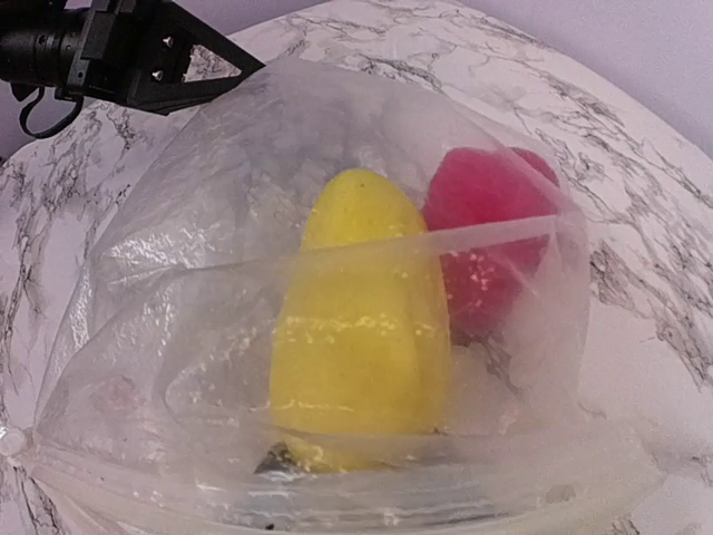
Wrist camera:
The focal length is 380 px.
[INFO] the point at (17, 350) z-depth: 0.216 meters
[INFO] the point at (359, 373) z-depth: 0.118 meters
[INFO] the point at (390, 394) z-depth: 0.113 meters
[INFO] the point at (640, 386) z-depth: 0.162 meters
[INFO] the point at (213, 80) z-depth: 0.197 meters
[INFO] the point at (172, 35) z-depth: 0.180 meters
